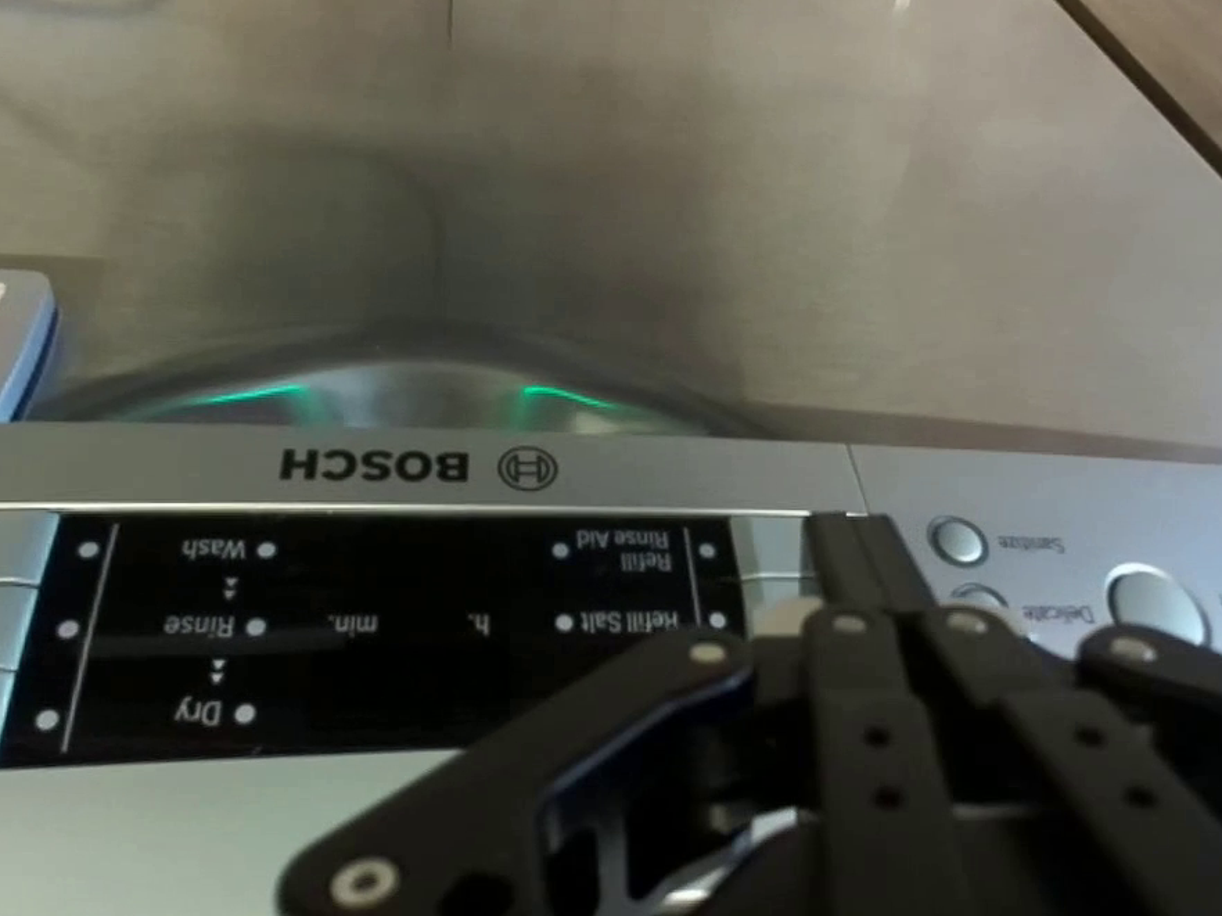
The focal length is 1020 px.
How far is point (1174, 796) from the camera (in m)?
0.09
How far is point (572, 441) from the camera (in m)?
0.21
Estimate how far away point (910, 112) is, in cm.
37.5
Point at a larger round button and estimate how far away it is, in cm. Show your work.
Position in the image: (1147, 597)
Edge pixels: (1109, 589), (1203, 615)
Size in pixels = √((1203 − 1109)² + (615 − 589)²) = 98 px
Physical size ≈ 2.1 cm
Distance from the camera = focal length × physical size / size in pixels = 1020 × 2.1 / 98 = 21.9 cm
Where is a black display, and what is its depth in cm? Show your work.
Position in the image: (316, 632)
Edge pixels: (28, 641), (743, 612)
Size in pixels = √((743 − 28)² + (641 − 612)²) = 716 px
Physical size ≈ 12.0 cm
Distance from the camera = focal length × physical size / size in pixels = 1020 × 12.0 / 716 = 17.1 cm
